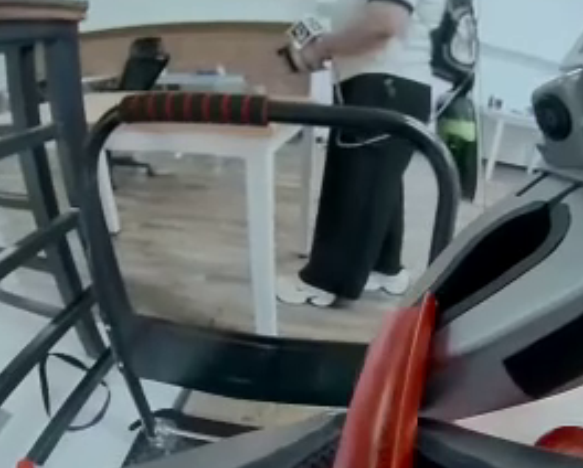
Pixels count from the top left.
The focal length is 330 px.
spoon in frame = no
red handle position in the image = (x=380, y=433)
